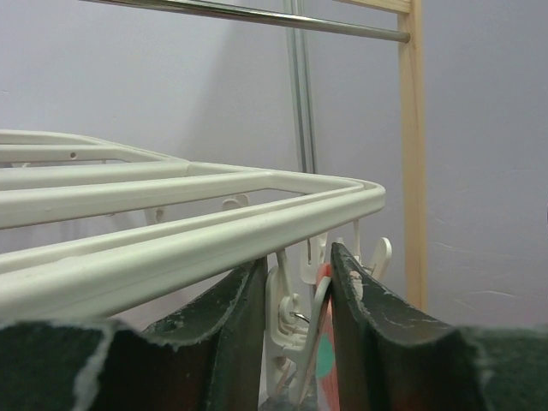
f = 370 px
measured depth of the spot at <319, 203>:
5.9 inches
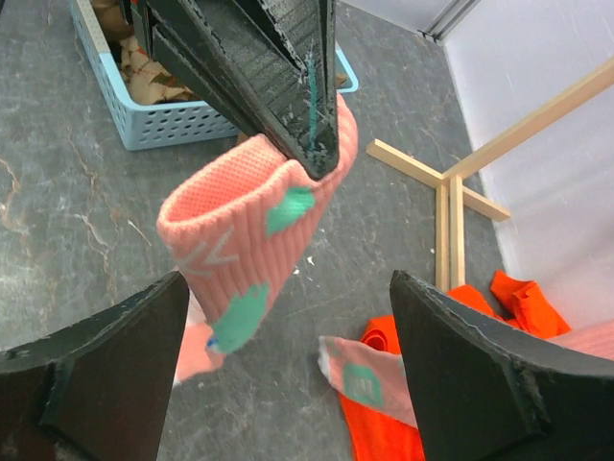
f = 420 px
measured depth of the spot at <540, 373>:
2.4 inches
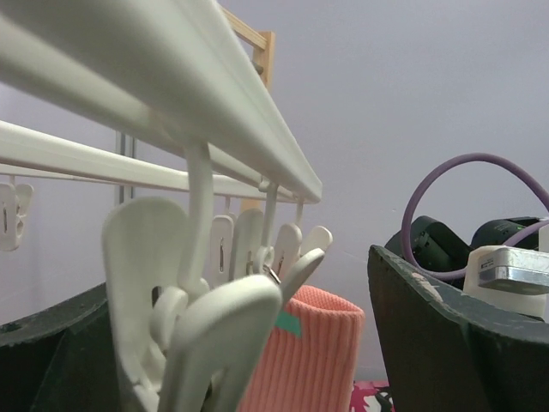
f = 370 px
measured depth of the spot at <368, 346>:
29.3 inches
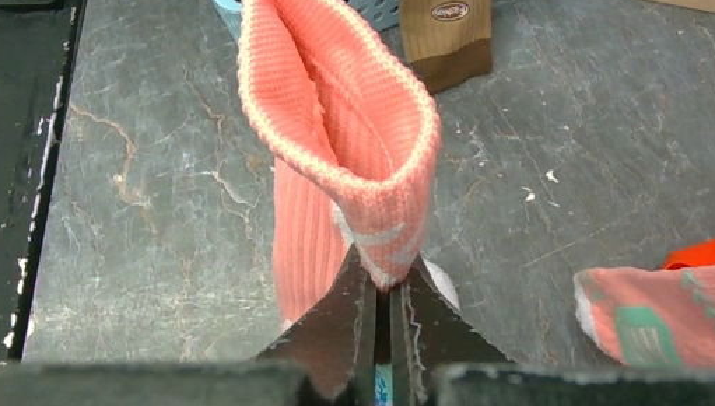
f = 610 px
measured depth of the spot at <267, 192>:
16.6 inches
